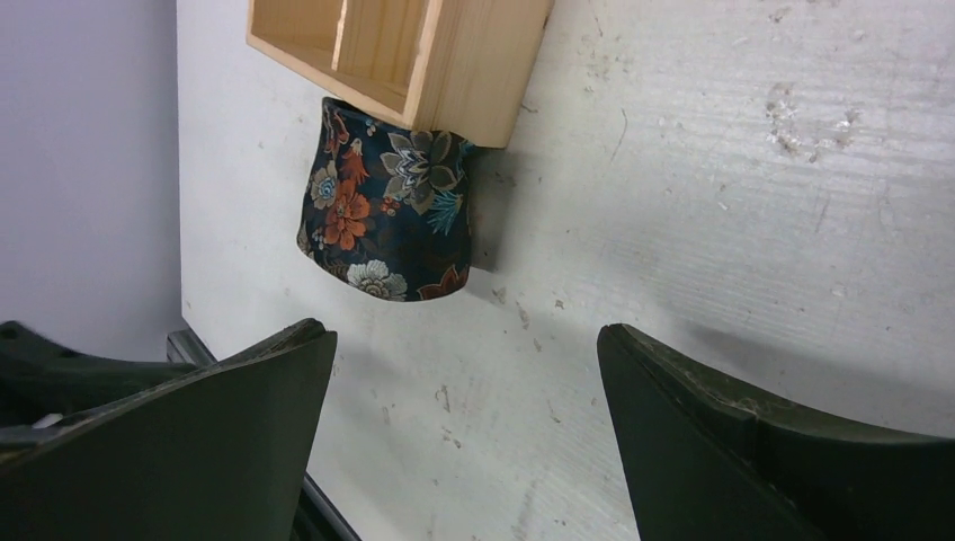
lateral offset of the wooden box seen at (426, 61) from the gripper fingers?
0.5 inches left
Distance the end effector must still advance to come level with the wooden box seen at (426, 61)?
3.1 inches
